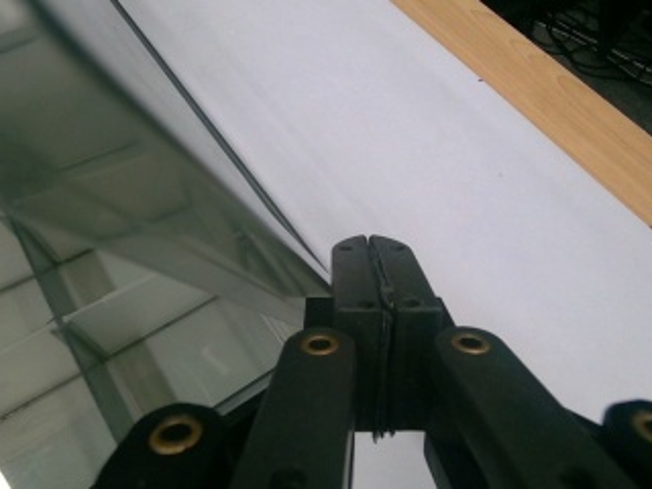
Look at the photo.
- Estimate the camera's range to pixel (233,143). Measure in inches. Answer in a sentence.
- The range from the camera to pixel (233,143) is 9.1 inches.
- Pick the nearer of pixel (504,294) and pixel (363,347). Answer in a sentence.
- Weighing pixel (504,294) against pixel (363,347) for camera distance, the nearer is pixel (363,347).
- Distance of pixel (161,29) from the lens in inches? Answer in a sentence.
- From where the picture was taken, pixel (161,29) is about 10.7 inches away.
